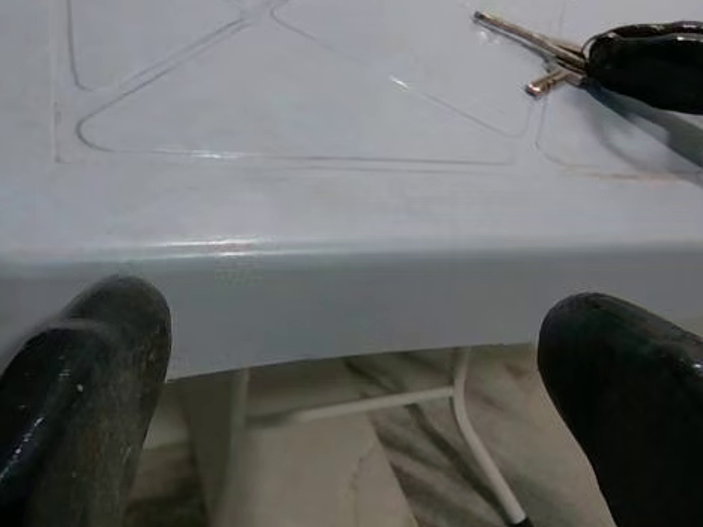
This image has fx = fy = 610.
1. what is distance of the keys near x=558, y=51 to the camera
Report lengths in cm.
Roughly 30cm from the viewpoint.
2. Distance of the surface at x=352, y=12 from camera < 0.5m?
yes
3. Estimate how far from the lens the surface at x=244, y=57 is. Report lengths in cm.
Roughly 21cm from the viewpoint.
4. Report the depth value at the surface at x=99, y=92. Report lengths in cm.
17cm.
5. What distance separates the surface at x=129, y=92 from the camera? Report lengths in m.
Roughly 0.17m.
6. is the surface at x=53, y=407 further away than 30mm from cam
yes
